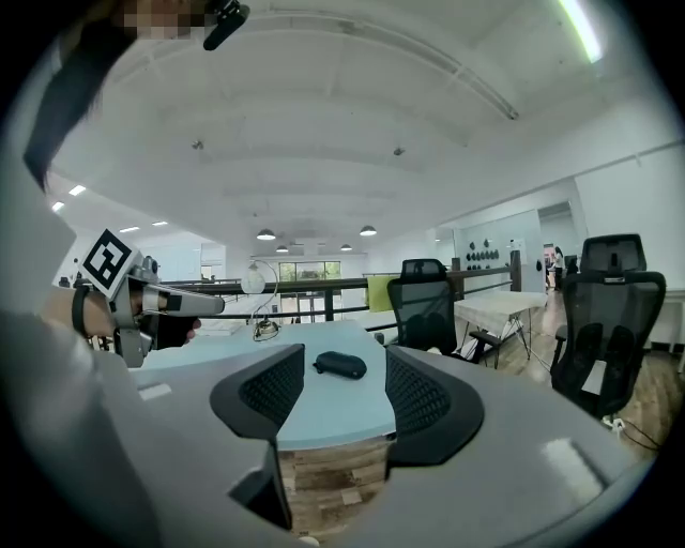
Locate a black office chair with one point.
(423, 304)
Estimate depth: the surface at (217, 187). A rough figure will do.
roughly 333 centimetres
